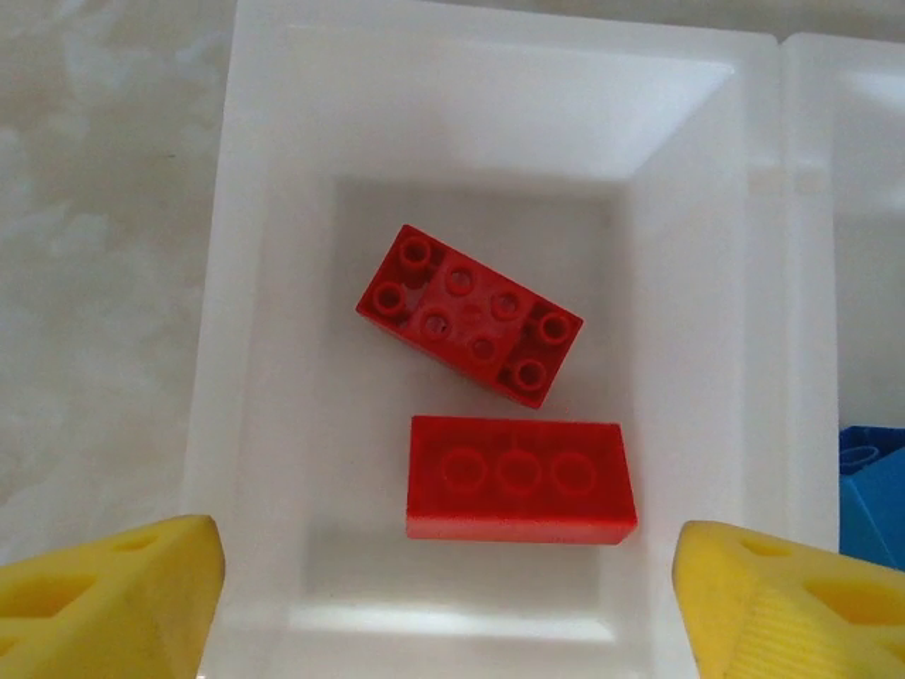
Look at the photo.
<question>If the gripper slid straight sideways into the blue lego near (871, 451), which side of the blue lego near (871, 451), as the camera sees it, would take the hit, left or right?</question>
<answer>Left</answer>
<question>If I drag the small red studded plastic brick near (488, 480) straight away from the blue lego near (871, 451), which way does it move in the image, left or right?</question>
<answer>Left</answer>
